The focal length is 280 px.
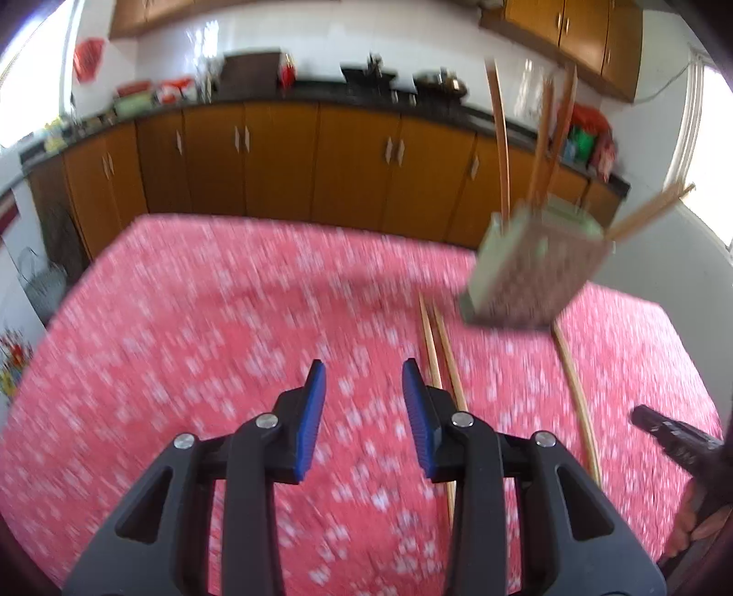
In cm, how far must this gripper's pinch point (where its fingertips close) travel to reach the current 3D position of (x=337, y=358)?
10.7

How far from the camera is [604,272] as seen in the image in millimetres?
1417

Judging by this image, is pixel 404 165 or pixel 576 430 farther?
pixel 404 165

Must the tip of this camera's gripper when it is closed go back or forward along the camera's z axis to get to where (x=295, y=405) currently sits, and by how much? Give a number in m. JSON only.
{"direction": "back", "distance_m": 0.045}

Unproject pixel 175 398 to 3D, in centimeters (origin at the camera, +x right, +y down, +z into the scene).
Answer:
(-14.8, 7.8, 17.4)

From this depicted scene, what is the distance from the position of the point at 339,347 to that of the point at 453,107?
162.9 cm

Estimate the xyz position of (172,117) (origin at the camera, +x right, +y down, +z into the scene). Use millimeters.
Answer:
(-1038, -983, 1014)

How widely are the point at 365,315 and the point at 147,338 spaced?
21.8 centimetres

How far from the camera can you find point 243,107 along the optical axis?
1.040m

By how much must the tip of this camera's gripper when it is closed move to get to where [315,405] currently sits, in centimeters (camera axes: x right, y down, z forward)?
(-1.7, 0.2, -3.8)

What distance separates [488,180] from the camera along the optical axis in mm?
1277

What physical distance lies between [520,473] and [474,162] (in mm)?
1462

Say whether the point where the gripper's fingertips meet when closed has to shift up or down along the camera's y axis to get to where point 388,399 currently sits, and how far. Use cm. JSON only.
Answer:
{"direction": "down", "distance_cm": 4.4}

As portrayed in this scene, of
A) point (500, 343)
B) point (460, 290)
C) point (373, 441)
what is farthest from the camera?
point (460, 290)

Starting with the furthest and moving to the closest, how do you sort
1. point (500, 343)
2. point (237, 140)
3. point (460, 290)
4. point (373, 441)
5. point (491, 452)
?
1. point (237, 140)
2. point (460, 290)
3. point (500, 343)
4. point (373, 441)
5. point (491, 452)

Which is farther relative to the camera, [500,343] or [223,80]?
[223,80]

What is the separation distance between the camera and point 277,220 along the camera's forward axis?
4.856ft

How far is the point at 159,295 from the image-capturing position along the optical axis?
24.5 centimetres

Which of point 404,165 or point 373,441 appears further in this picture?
point 404,165

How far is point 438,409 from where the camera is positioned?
0.278 ft

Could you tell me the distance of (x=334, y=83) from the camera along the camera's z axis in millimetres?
1383

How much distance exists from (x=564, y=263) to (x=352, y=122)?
4.004 ft

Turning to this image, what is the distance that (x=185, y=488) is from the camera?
47mm

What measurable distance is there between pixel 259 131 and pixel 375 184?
2.130 feet

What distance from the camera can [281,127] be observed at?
1.127m

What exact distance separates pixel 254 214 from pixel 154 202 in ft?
2.487

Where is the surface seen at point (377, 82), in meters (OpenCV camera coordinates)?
(0.065, -1.106, 1.127)
